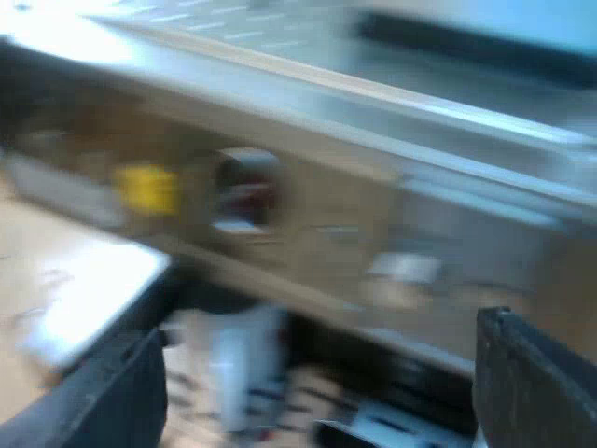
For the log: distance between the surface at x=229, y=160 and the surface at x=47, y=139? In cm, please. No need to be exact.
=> Estimated: 9 centimeters.
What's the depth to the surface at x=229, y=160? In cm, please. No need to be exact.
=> Looks like 21 centimeters.
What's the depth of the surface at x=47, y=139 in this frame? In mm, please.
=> It's roughly 249 millimeters from the lens.
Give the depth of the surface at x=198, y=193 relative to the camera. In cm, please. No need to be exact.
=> 23 centimeters.
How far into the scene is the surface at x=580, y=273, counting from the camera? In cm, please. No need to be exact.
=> Maybe 18 centimeters.
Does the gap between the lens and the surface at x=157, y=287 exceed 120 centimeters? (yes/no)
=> No
